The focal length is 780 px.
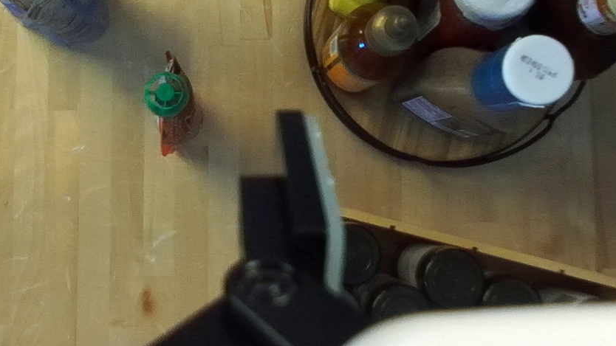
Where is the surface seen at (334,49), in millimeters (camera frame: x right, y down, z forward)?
(19, -93, 582)

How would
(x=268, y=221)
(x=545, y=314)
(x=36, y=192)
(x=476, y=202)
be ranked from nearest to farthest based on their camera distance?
(x=545, y=314)
(x=268, y=221)
(x=36, y=192)
(x=476, y=202)

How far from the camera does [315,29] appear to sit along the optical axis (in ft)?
2.188

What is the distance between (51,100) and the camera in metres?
0.657

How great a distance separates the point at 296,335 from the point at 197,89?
583 mm

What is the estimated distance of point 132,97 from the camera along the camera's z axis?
0.666 metres

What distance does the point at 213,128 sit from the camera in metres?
0.675

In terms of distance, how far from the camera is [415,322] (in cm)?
9.8

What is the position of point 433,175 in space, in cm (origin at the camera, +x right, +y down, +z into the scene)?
(10.8, 0.2, 69.8)

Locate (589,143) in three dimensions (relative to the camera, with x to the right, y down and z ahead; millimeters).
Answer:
(244, -27, 716)

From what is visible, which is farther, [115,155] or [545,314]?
[115,155]

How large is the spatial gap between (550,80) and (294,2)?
0.285 m

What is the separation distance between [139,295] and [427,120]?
0.285 m

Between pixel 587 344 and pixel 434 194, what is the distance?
61.1 centimetres

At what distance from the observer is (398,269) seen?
654 millimetres

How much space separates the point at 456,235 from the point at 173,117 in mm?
283

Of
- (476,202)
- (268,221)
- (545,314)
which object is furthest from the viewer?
(476,202)

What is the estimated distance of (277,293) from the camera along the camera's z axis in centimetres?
11.4

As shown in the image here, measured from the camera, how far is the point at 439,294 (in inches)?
23.09

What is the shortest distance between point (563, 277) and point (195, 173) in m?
0.314

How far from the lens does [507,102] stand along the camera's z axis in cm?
49.0

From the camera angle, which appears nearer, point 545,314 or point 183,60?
point 545,314
